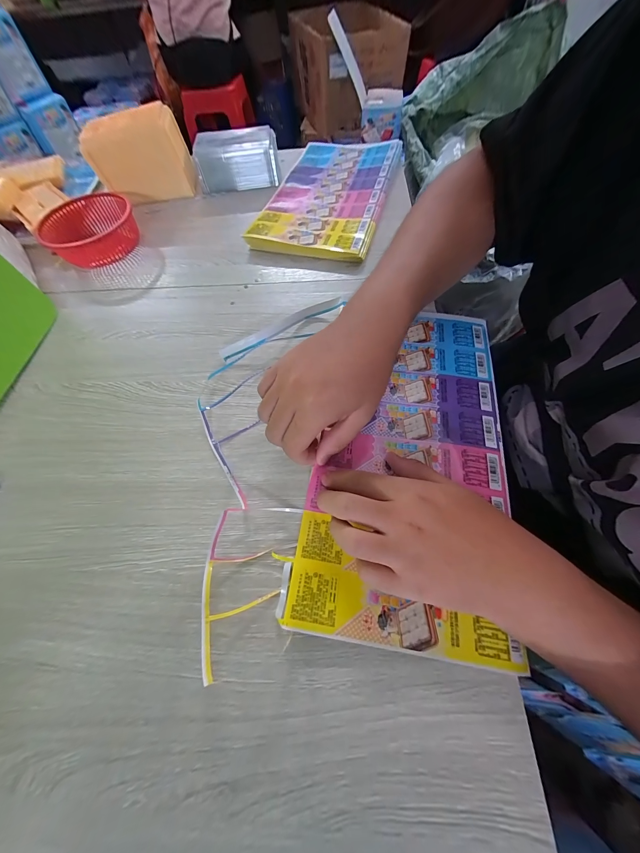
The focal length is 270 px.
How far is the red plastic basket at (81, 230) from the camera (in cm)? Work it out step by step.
Edge pixels: (34, 232), (139, 231)
True span ≈ 16.4 cm
Span in pixels = sqrt((139 - 34)^2 + (232 - 231)^2) = 105 px
Distance = focal length * true span / span in pixels = 270 * 16.4 / 105 = 42.2 cm
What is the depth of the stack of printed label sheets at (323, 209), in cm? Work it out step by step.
Edge pixels: (245, 241), (399, 141)
True span ≈ 30.3 cm
Span in pixels = sqrt((399 - 245)^2 + (241 - 141)^2) = 184 px
Distance = focal length * true span / span in pixels = 270 * 30.3 / 184 = 44.5 cm
